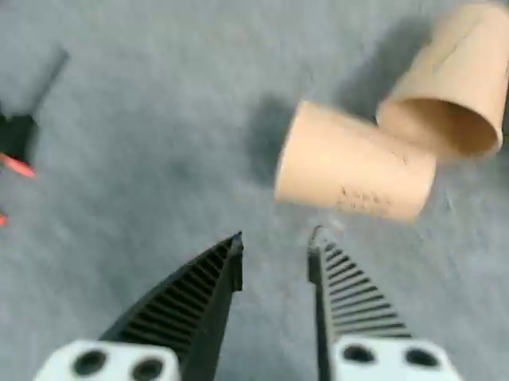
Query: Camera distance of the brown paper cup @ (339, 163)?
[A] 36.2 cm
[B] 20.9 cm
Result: [B]
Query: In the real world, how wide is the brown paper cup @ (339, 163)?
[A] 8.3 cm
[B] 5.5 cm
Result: [B]
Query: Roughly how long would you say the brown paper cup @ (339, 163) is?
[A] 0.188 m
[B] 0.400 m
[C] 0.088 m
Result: [C]
